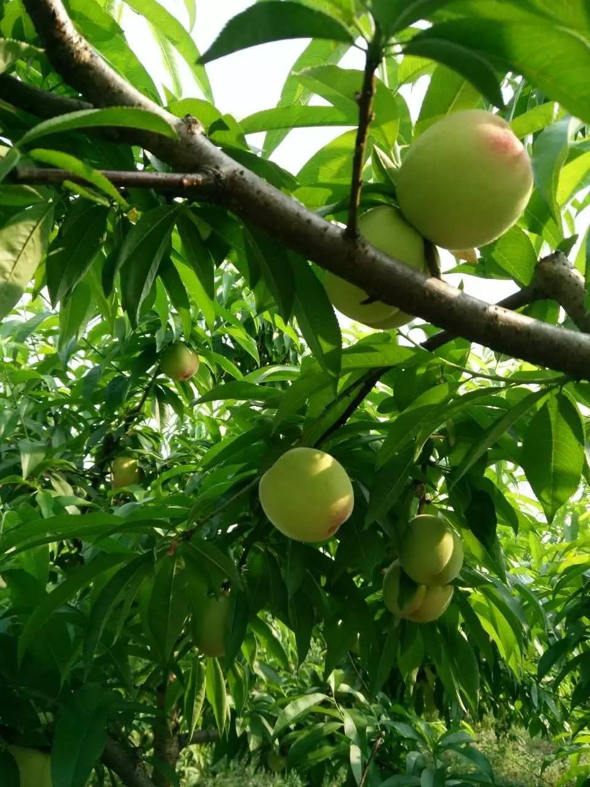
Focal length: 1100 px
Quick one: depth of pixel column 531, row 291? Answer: 0.546 metres
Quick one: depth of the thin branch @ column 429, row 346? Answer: 0.594 metres
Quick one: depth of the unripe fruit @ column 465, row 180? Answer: 0.454 metres
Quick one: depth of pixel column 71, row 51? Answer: 0.457 metres
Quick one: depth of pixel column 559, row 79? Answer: 0.399 metres
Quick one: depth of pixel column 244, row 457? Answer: 0.670 metres
